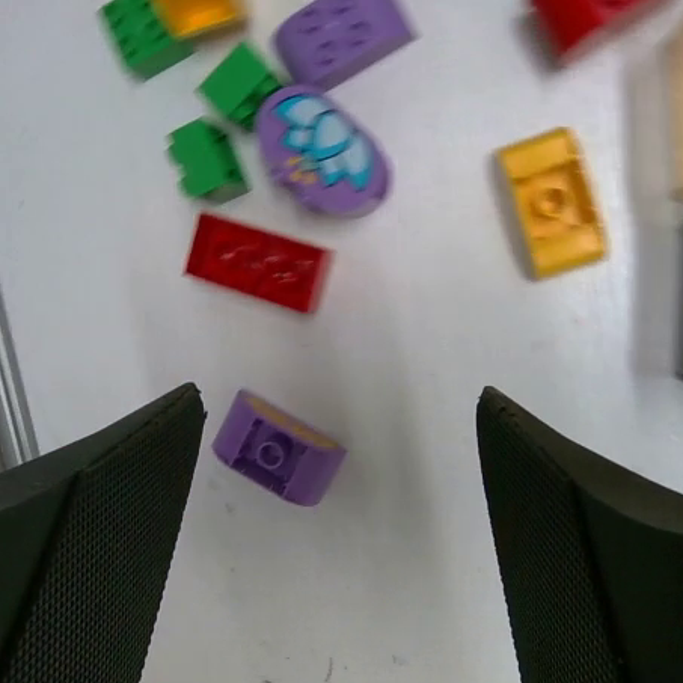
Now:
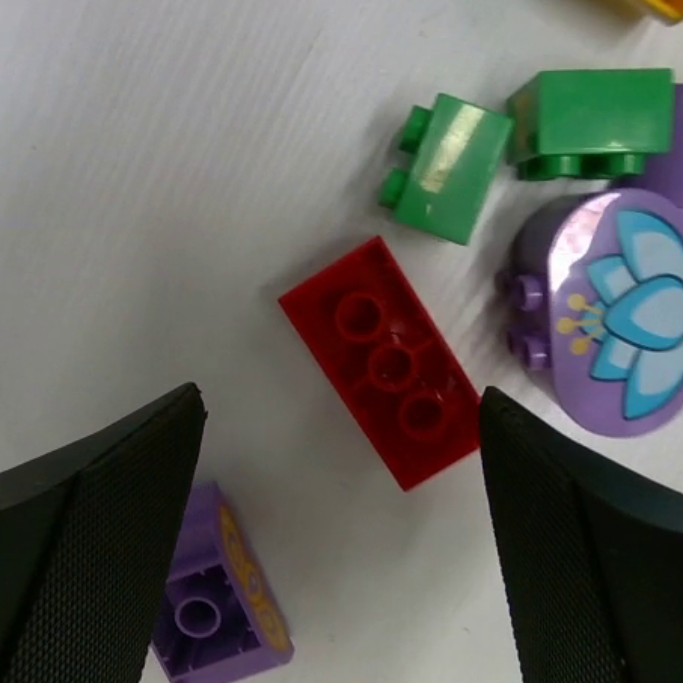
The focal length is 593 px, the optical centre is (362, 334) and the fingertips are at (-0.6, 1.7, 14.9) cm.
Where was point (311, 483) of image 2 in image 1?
[287, 356]
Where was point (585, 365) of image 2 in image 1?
[319, 184]
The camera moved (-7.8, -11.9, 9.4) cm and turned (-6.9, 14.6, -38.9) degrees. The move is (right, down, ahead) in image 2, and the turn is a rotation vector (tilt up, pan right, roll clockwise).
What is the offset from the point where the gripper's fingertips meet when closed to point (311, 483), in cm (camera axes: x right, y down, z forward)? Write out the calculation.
Same point in image 1: (287, 356)
Lens distortion: small
Without the rotation = (287, 356) rotated by (6.9, -14.6, 38.9) degrees = (163, 181)
Disparity in y = 181 - 483 = -302 px
Pixels from centre = 181 - 334 = -153 px
Depth = (focal length × move down - pixels from centre × move ahead) / disparity = (593 × (-11.9) - (-153) × 9.4) / (-302) = (-7056.7 - (-1438.2)) / (-302) = -5618.5 / (-302) = 18.6 cm
Right of the camera = (x - centre x) × depth / focal length = (311 - 362) × 18.6 / 593 = -1.6 cm
Down from the camera = (y - centre y) × depth / focal length = (483 - 334) × 18.6 / 593 = 4.7 cm
Offset = (right, down, depth) - fingertips = (-1.6, 4.7, 18.6) - (-0.6, 1.7, 14.9) = (-1.0, 3.0, 3.7) cm
Would the fingertips close on that exact spot? no
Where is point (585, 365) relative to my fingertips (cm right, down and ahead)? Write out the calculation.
Same point in image 1: (319, 184)
Lens distortion: small
Without the rotation = (319, 184) rotated by (6.9, -14.6, 38.9) degrees = (307, 60)
Disparity in y = 60 - 365 = -305 px
Pixels from centre = 60 - 334 = -274 px
Depth = (focal length × move down - pixels from centre × move ahead) / disparity = (593 × (-11.9) - (-274) × 9.4) / (-305) = (-7056.7 - (-2575.6)) / (-305) = -4481.1 / (-305) = 14.7 cm
Right of the camera = (x - centre x) × depth / focal length = (585 - 362) × 14.7 / 593 = 5.5 cm
Down from the camera = (y - centre y) × depth / focal length = (365 - 334) × 14.7 / 593 = 0.8 cm
Offset = (right, down, depth) - fingertips = (5.5, 0.8, 14.7) - (-0.6, 1.7, 14.9) = (6.1, -0.9, -0.2) cm
Would the fingertips close on that exact spot? no
